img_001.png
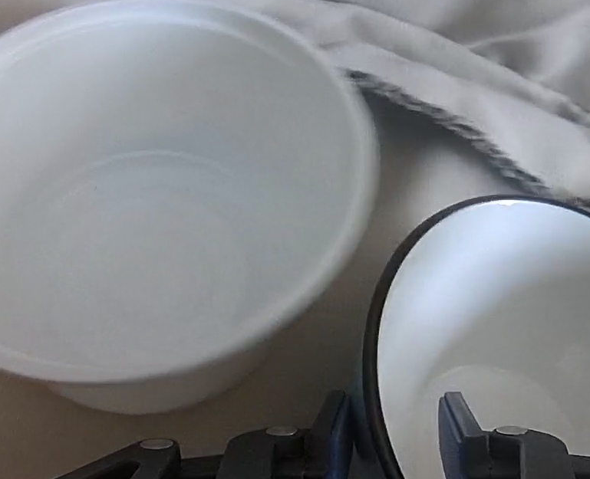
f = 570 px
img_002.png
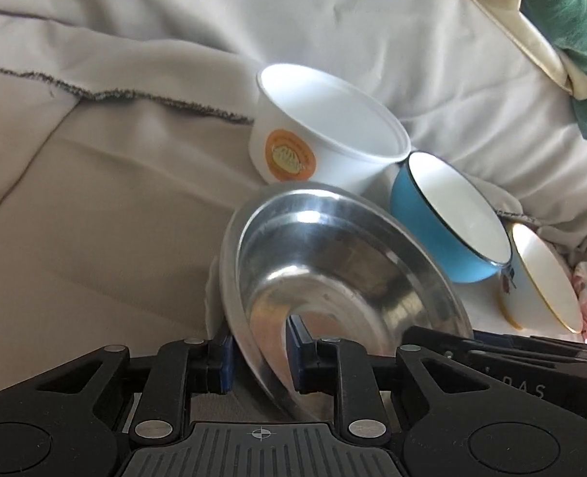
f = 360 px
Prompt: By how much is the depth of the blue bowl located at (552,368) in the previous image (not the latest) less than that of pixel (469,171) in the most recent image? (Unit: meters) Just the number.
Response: 0.403

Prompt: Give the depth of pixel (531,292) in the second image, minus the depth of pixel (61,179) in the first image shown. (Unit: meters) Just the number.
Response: 0.072

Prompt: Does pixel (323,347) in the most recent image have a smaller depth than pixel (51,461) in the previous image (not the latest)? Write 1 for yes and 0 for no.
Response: 1

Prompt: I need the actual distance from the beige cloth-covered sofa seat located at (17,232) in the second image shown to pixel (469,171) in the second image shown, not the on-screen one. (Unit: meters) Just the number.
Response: 0.646

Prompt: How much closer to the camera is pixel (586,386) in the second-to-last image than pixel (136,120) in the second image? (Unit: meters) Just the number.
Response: 0.116

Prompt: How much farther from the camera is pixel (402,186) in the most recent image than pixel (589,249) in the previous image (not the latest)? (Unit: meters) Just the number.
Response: 0.121

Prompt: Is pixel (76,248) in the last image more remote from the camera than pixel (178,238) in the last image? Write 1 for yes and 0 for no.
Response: 0

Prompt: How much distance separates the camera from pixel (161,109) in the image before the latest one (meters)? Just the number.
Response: 0.225

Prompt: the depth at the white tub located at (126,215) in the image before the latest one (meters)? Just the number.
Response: 0.232

